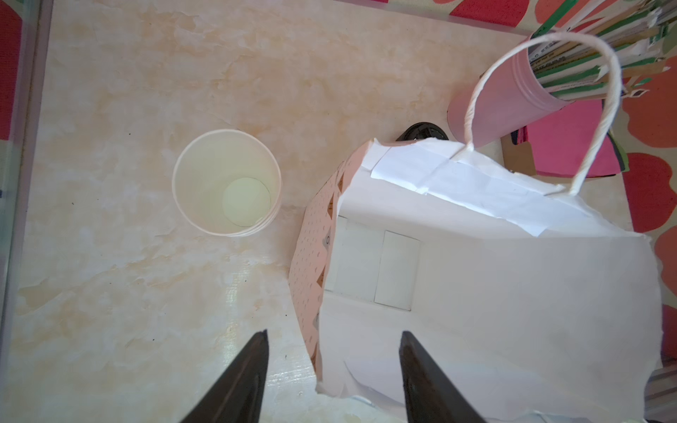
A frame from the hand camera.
(1) How long is a straight line from the fingertips to the pink tumbler at [513, 102], in cm?
Solution: about 40.9 centimeters
(2) How far ahead of the fingertips is the white paper cup, measured along the gripper's pointing direction, in cm?
Solution: about 20.7 centimeters
(3) Is the gripper more to the left than the white paper cup is?
Solution: no
